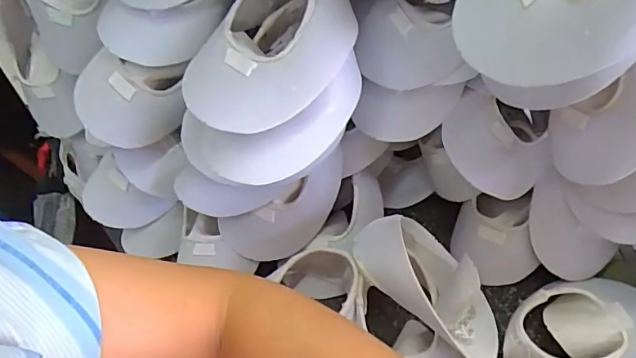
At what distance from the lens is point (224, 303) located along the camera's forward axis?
297 millimetres

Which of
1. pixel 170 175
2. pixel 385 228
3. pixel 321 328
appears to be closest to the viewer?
pixel 321 328

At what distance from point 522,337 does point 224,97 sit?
29.8 cm

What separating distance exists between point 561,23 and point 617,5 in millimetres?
25

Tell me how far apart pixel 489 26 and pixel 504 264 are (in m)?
0.261

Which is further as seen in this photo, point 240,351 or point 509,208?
point 509,208

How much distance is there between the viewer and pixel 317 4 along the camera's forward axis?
0.328 meters

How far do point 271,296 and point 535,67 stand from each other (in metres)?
0.208

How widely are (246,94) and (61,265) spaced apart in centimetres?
16.1

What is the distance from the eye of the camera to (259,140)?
1.109ft

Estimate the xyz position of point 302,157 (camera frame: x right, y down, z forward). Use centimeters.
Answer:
(-1.1, -1.6, 35.2)

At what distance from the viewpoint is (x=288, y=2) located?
1.179ft

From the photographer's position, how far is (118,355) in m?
0.257

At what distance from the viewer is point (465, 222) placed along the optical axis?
0.471 metres

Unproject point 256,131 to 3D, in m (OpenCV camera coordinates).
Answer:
(-0.043, -0.034, 0.337)

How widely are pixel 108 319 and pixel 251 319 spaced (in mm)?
81

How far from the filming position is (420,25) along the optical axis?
1.185ft

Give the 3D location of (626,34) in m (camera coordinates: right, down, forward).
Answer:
(0.149, -0.070, 0.224)

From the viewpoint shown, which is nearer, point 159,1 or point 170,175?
point 159,1

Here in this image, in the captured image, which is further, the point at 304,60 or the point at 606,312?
the point at 606,312

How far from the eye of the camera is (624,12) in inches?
8.64

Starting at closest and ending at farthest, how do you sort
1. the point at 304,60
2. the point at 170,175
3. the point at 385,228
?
the point at 304,60 → the point at 385,228 → the point at 170,175

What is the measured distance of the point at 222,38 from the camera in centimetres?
36.0
